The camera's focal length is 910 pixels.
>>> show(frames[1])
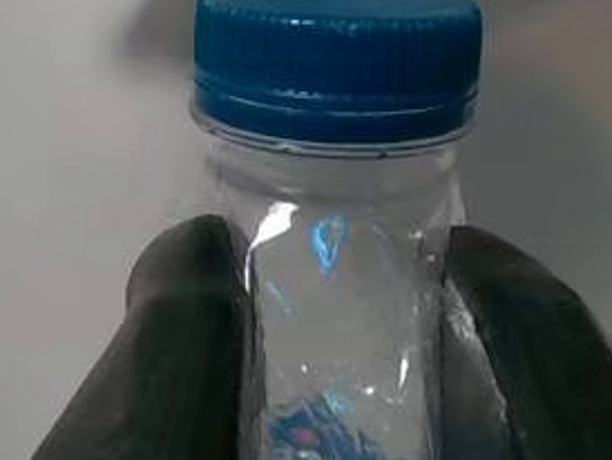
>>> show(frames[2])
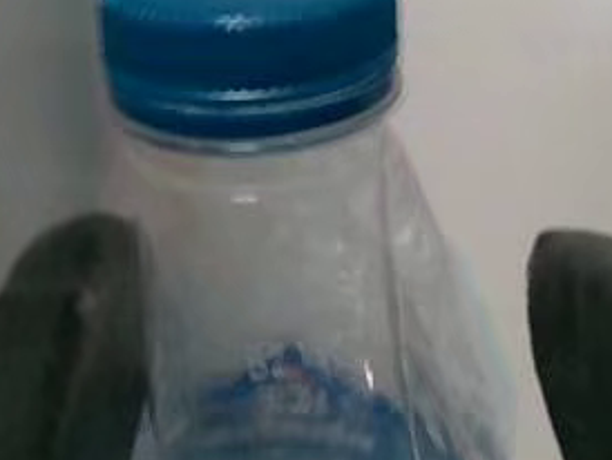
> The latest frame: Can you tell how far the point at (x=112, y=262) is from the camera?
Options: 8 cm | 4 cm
8 cm
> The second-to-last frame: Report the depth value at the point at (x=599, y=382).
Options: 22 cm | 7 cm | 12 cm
7 cm
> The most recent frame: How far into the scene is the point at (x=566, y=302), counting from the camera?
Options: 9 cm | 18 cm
9 cm
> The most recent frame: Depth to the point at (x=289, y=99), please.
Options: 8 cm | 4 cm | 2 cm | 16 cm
8 cm
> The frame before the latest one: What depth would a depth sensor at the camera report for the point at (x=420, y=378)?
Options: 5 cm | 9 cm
9 cm
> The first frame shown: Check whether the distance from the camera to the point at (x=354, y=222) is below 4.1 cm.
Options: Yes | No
No
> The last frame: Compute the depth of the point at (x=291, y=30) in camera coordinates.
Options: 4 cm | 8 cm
8 cm
